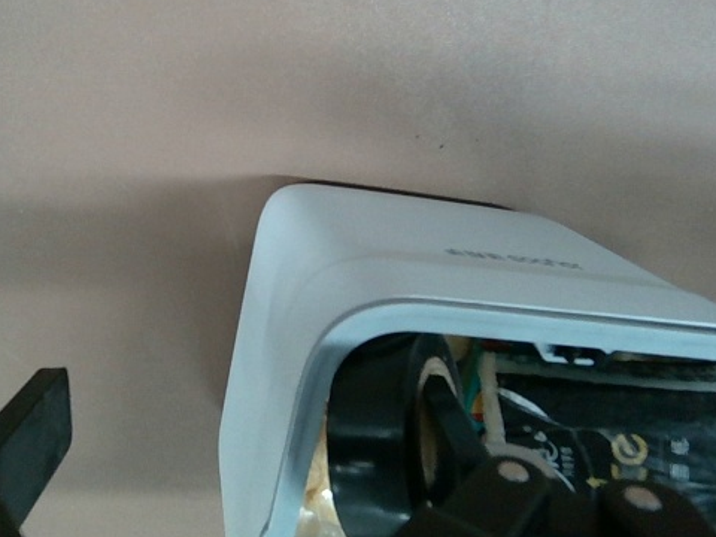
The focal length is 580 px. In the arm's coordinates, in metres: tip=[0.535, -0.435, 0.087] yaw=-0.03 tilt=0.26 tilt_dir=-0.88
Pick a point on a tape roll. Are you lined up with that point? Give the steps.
Tape roll: pixel (378, 443)
Where the gripper would land: (214, 275)
Error right in the picture ~ 0.029 m
Error up in the picture ~ 0.009 m (as if seen from straight overhead; perspective puts the point's pixel below the landing spot)
Picture right, in the arm's axes = (cos(yaw), sin(yaw)) = (cos(-0.03), sin(-0.03)) = (1.000, -0.030)
Picture up, in the arm's axes = (-sin(yaw), cos(yaw)) = (0.030, 1.000)
Move = error right * picture right + error up * picture up = 0.029 * (1.000, -0.030) + 0.009 * (0.030, 1.000) = (0.029, 0.008) m
Target = tip + move = (0.535, -0.435) + (0.029, 0.008) = (0.564, -0.427) m
Length of the move = sqrt(0.029**2 + 0.008**2) = 0.030 m
Lined up (within 0.02 m)? 0.030 >= 0.02, so no
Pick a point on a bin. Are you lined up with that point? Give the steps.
Bin: pixel (288, 319)
Where the gripper would land: (214, 275)
Error right in the picture ~ 0.015 m
Error up in the picture ~ 0.024 m (as if seen from straight overhead; perspective puts the point's pixel below the landing spot)
Picture right, in the arm's axes = (cos(yaw), sin(yaw)) = (cos(-0.03), sin(-0.03)) = (1.000, -0.030)
Picture up, in the arm's axes = (-sin(yaw), cos(yaw)) = (0.030, 1.000)
Move = error right * picture right + error up * picture up = 0.015 * (1.000, -0.030) + 0.024 * (0.030, 1.000) = (0.016, 0.024) m
Target = tip + move = (0.535, -0.435) + (0.016, 0.024) = (0.551, -0.411) m
Length of the move = sqrt(0.016**2 + 0.024**2) = 0.029 m
Lined up (within 0.02 m)? 0.029 >= 0.02, so no
